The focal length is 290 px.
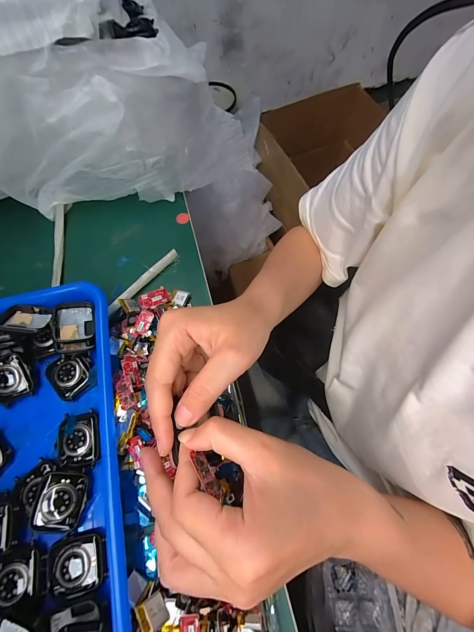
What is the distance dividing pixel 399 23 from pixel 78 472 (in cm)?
168.9

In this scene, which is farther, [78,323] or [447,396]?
[78,323]

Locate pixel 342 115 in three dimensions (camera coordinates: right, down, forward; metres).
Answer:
(0.301, -0.569, 0.818)

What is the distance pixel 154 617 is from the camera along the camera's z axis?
0.659ft

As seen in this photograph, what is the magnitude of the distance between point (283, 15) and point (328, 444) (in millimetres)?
1219

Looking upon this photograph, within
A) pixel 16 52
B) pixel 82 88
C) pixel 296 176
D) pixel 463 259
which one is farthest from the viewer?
pixel 296 176

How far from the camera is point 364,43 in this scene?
3.606ft

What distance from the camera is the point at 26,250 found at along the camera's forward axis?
0.35m

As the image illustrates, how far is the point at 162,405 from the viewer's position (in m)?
0.18

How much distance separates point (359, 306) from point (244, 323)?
145 mm

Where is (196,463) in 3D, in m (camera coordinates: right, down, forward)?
(-0.024, 0.086, 0.166)

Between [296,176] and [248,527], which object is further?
[296,176]

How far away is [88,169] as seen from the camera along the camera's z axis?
0.33m

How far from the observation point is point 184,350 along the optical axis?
189mm

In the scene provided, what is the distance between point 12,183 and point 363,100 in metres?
0.87

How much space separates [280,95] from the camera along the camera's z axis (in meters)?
1.17

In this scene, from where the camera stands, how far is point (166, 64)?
0.945 ft

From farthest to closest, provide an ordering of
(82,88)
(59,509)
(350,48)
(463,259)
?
1. (350,48)
2. (82,88)
3. (59,509)
4. (463,259)

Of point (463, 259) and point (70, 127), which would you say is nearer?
point (463, 259)

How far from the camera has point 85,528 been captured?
0.23m

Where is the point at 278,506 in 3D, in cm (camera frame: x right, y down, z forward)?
(2.0, 9.4, 14.3)

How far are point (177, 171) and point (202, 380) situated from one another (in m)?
0.29

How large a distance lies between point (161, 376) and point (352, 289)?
21.8 cm
